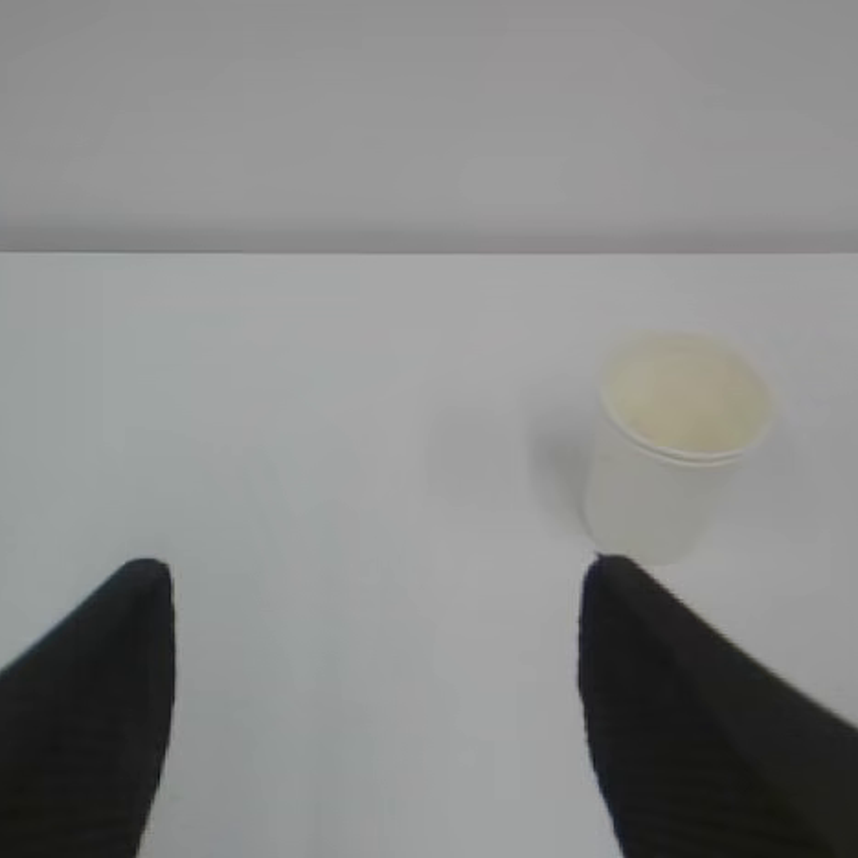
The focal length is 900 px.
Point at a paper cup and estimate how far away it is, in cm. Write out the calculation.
Pixel: (684, 408)
Endpoints: (664, 563), (694, 334)
Apparent size = √((694 - 664)² + (563 - 334)²) = 231 px
Real size ≈ 10.1 cm
Distance from the camera = focal length × real size / apparent size = 900 × 10.1 / 231 = 39.4 cm
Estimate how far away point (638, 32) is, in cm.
48.4
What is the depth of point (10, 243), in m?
0.600
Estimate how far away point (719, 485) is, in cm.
35.5
